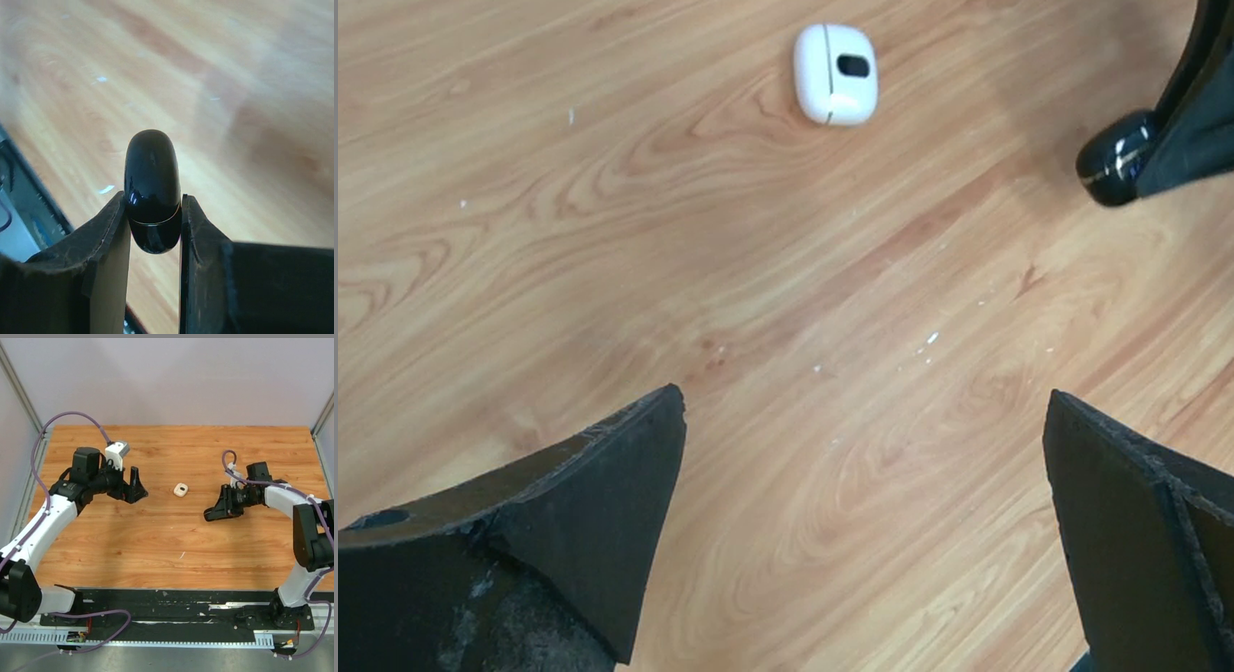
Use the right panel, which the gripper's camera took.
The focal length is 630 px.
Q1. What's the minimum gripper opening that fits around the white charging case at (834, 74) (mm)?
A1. 43 mm

